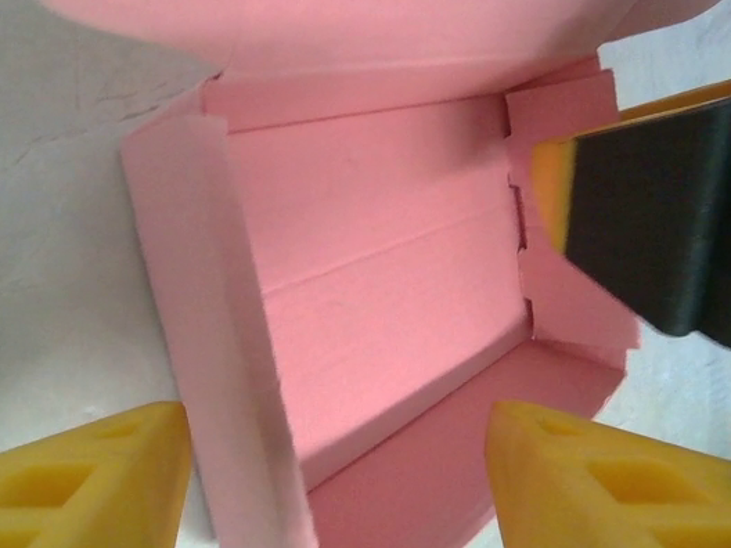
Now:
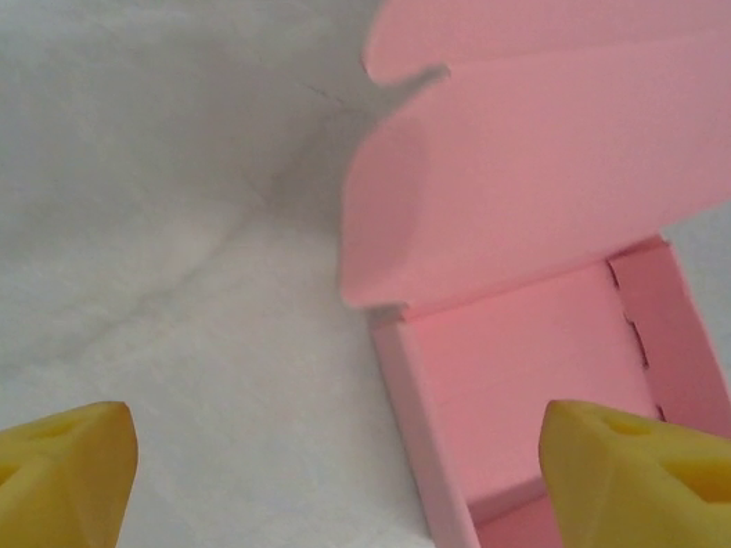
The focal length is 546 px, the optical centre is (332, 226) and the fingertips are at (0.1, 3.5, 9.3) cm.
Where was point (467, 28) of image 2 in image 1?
out of view
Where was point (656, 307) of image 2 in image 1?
[559, 167]
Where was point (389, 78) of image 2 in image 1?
out of view
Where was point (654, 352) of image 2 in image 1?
[536, 230]
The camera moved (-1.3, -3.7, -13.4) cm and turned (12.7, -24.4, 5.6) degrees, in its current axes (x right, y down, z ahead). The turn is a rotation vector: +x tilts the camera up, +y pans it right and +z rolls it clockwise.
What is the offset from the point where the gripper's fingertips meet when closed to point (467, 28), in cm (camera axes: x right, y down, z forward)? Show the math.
Match in image 1: out of view, so can't triangulate
Estimated depth ≈ 15.0 cm
Right of the camera = (x - centre x) × depth / focal length = (467 - 332) × 15.0 / 546 = 3.7 cm
Down from the camera = (y - centre y) × depth / focal length = (28 - 226) × 15.0 / 546 = -5.4 cm
Offset = (right, down, depth) - fingertips = (3.7, -5.4, 15.0) - (0.1, 3.5, 9.3) = (3.6, -8.9, 5.7) cm
Is that point where the fingertips would close? no
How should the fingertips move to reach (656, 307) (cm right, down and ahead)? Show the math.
Match in image 1: (559, 167)
Lens distortion: small
With the camera's turn undone = (559, 167) rotated by (-12.7, 24.4, -5.6) degrees = (911, 247)
Shift in x = 911 - 656 = 255 px
Pixels from centre = 911 - 332 = 579 px
Depth = (focal length × move right - pixels from centre × move ahead) / shift = (546 × (-1.3) - 579 × (-13.4)) / 255 = (-709.8 - (-7758.6)) / 255 = 7048.8 / 255 = 27.6 cm
Right of the camera ≈ 16.6 cm
Down from the camera ≈ 4.2 cm
Offset = (right, down, depth) - fingertips = (16.6, 4.2, 27.6) - (0.1, 3.5, 9.3) = (16.5, 0.7, 18.3) cm
Is that point where the fingertips would close? no
